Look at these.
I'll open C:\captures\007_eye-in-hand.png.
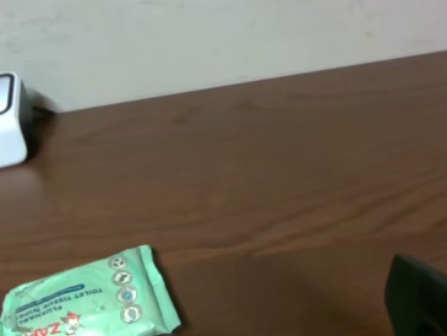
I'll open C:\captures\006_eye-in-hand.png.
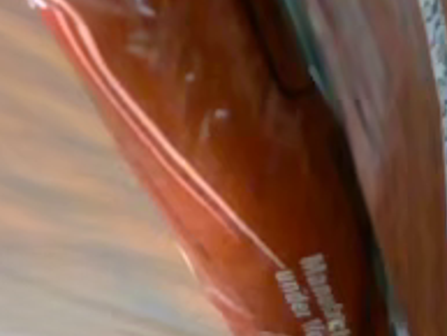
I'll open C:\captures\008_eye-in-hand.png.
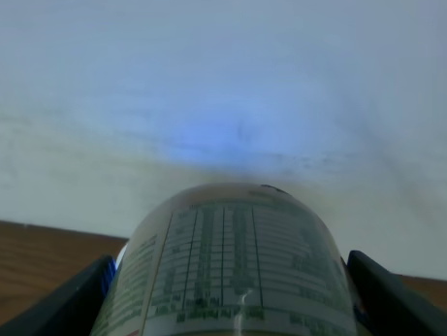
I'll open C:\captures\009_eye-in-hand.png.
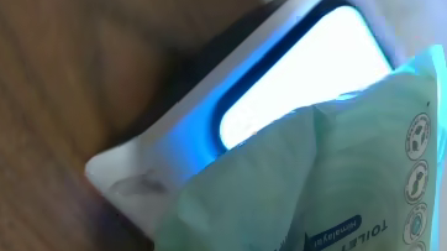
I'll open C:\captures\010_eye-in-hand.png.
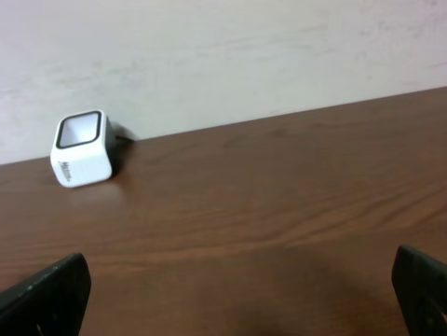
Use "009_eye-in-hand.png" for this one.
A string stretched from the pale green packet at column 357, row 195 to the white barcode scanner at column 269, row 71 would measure 6.4 cm.
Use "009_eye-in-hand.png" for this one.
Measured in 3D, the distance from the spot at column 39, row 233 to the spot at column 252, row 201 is 12.2 cm.
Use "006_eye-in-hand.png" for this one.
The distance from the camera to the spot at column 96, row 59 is 5.6 cm.
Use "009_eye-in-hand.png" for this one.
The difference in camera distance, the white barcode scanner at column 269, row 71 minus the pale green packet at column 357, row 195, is 5.1 cm.
